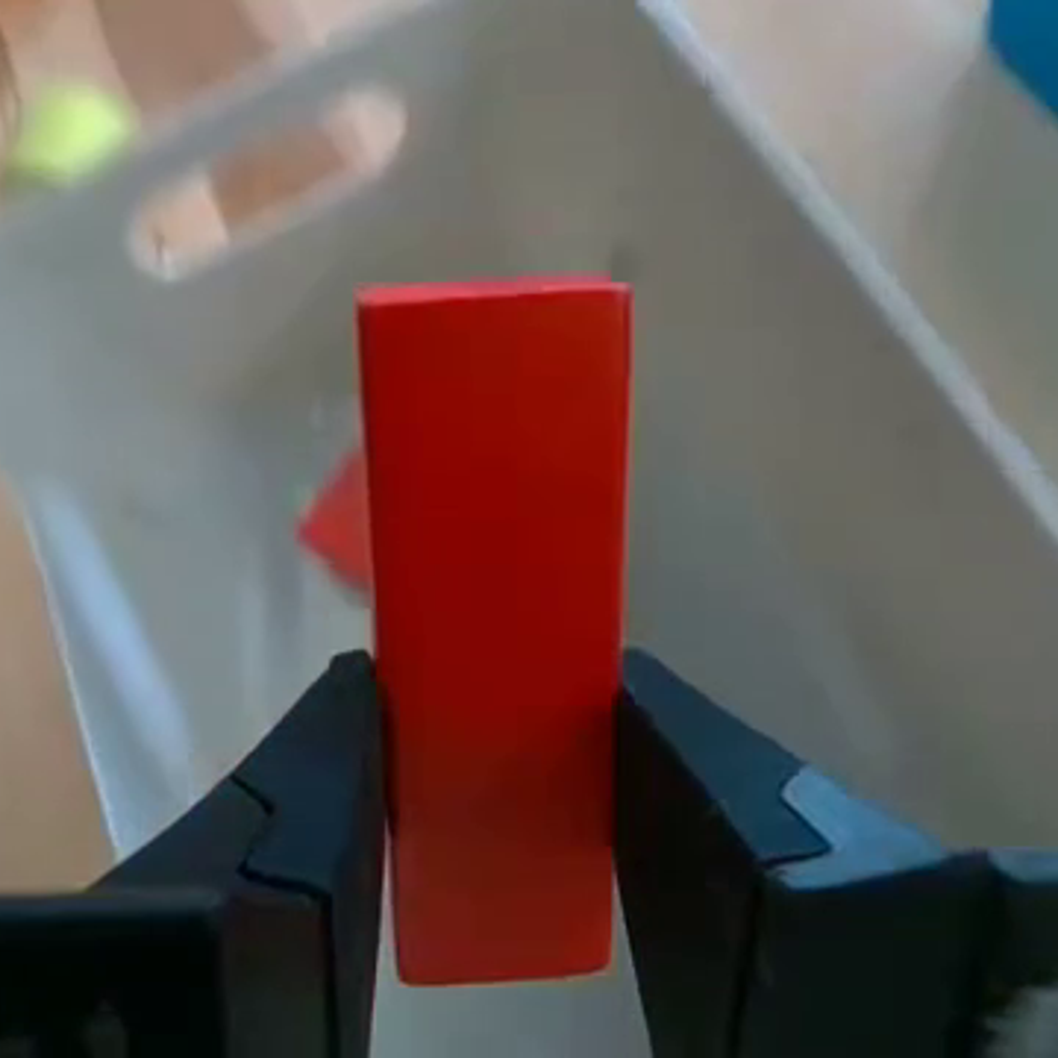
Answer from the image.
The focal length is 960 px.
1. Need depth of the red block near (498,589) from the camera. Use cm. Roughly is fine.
about 9 cm
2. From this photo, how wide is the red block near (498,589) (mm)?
about 23 mm
